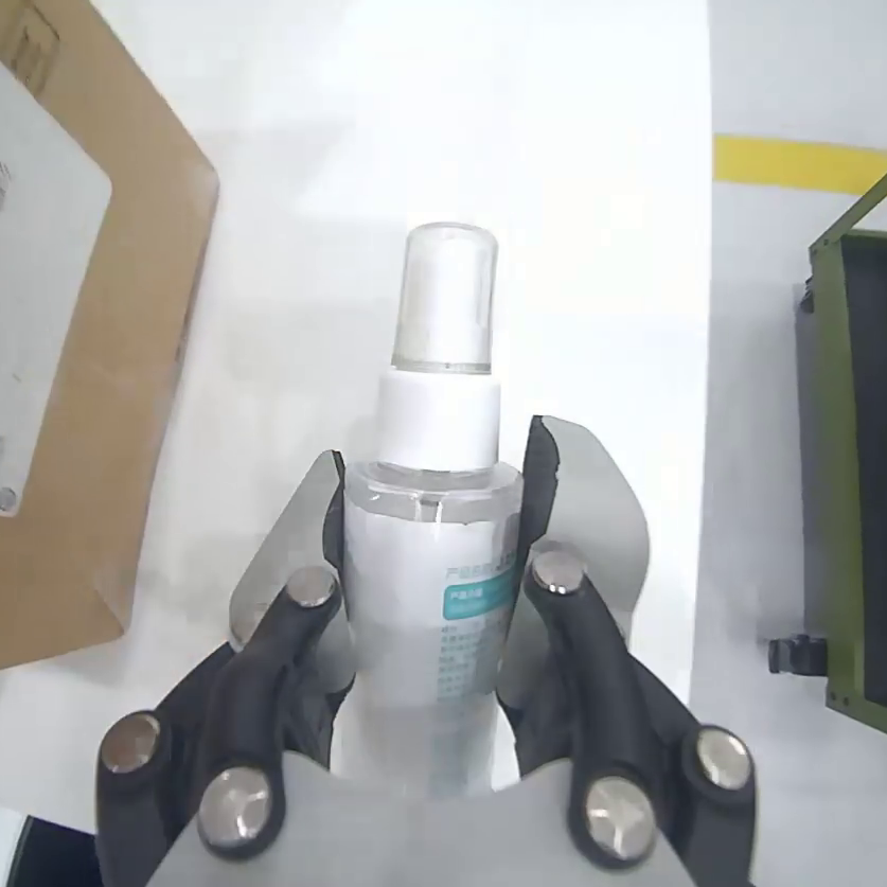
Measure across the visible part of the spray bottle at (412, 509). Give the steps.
True size ≈ 3.5 cm
Opposite edges: (344, 509), (518, 511)
Size in pixels = sqrt((518 - 344)^2 + (511 - 509)^2) = 174 px
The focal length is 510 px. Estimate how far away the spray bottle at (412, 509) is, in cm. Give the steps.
Distance from the camera = focal length * true size / size in pixels = 510 * 3.5 / 174 = 10.3 cm
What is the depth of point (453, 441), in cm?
10.1
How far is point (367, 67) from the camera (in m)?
0.262
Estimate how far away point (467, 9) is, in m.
0.261
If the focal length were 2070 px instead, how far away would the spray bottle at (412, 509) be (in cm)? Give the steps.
Distance from the camera = focal length * true size / size in pixels = 2070 * 3.5 / 174 = 41.6 cm
